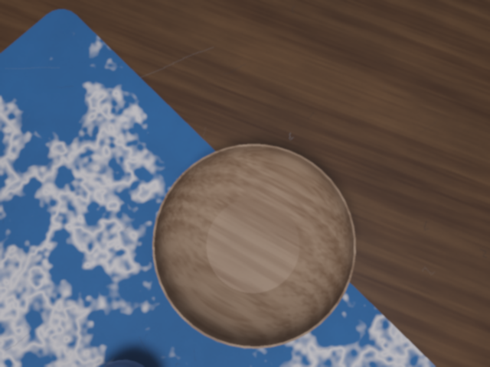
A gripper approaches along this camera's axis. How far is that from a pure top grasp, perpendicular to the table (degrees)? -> approximately 11 degrees
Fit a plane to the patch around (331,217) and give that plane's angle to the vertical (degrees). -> approximately 42 degrees
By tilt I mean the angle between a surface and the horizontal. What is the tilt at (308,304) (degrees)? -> approximately 43 degrees
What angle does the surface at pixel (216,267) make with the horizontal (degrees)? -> approximately 2 degrees
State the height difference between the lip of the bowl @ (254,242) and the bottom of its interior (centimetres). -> approximately 3 cm
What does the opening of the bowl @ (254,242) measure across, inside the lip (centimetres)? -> approximately 11 cm
